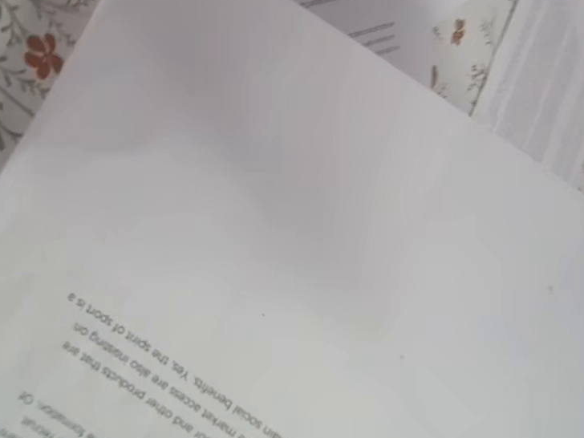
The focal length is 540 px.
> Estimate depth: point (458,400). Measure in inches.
7.6 inches
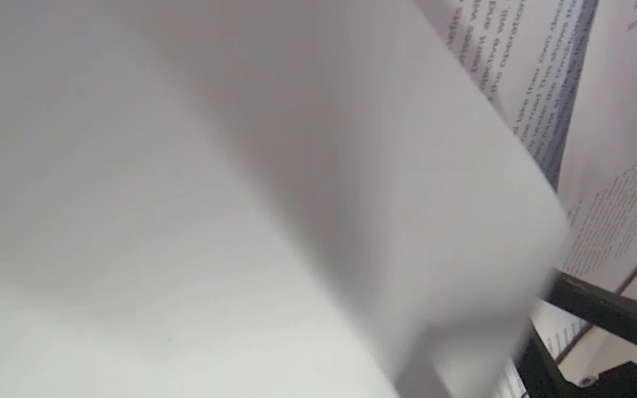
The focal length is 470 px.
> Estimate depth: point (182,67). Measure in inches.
3.0 inches
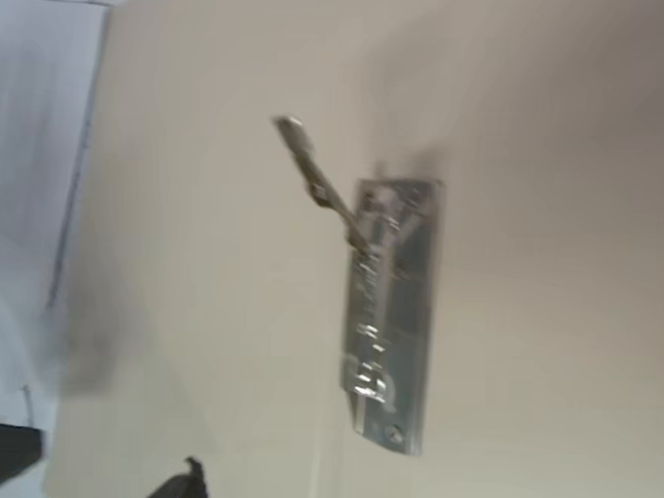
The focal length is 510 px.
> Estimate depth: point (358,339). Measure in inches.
8.8 inches
